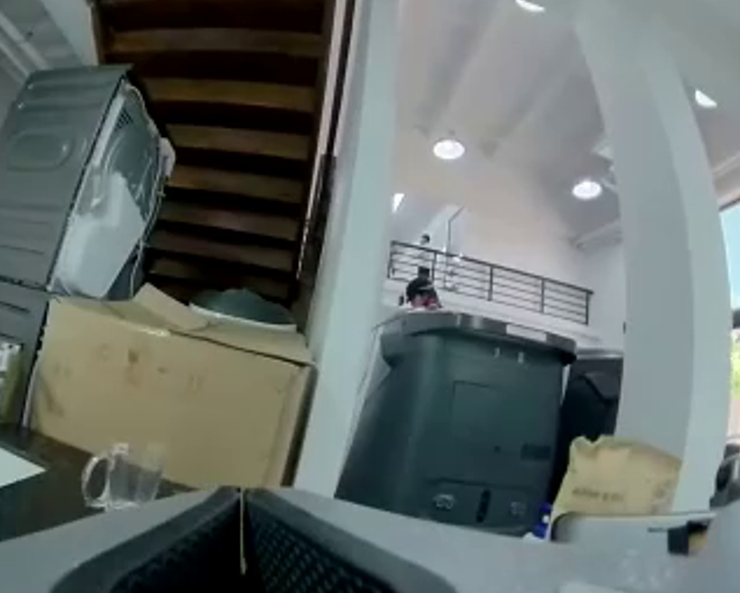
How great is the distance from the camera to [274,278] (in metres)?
2.70

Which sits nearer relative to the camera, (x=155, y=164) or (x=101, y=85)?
(x=101, y=85)

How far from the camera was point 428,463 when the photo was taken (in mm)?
896

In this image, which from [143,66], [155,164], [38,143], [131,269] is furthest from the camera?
[143,66]

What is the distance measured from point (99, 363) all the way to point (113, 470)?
24.0cm

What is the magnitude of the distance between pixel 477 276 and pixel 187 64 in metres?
5.58

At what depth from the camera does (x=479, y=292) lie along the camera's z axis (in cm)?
629.7

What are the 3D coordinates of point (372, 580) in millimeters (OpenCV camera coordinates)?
(4, 51, 55)

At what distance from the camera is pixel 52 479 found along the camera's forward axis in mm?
329

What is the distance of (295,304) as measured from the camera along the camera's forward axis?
265.5cm

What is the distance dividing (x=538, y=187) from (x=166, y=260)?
5.39 m

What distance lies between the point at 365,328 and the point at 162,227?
2.21 m

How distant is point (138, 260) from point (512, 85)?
174.52 inches

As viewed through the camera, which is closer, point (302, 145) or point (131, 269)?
point (131, 269)

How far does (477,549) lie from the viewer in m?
0.07

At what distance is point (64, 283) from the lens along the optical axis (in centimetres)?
78.6

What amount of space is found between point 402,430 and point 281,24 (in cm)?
186.1

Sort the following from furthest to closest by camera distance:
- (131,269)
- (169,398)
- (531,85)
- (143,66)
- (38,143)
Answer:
(531,85)
(143,66)
(131,269)
(38,143)
(169,398)

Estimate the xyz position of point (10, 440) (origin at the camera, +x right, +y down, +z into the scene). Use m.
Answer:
(-0.591, 0.254, 0.365)

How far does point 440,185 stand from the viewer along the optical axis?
533.6 centimetres

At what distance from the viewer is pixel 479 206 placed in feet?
18.12

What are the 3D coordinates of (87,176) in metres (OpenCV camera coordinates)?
(-0.840, -0.401, 0.830)

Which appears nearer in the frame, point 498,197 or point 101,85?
point 101,85
